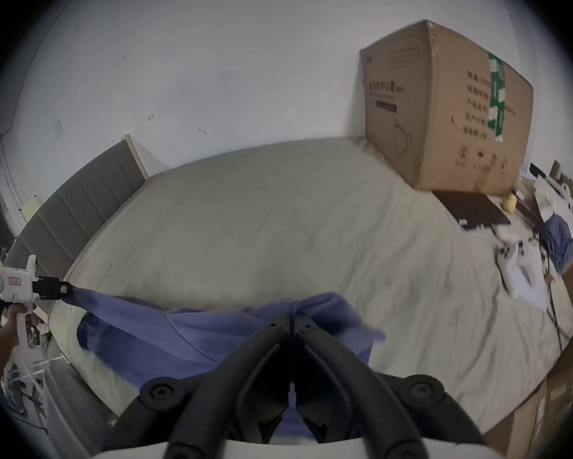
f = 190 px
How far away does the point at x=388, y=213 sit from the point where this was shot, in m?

approx. 0.404 meters

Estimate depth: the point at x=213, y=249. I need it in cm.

approx. 40.4 centimeters

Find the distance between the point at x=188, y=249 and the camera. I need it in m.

approx. 0.419 meters

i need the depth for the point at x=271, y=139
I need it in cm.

approx. 98.4 centimeters

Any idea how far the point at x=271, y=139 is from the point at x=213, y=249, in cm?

approx. 80.8 centimeters

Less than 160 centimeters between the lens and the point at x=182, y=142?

yes

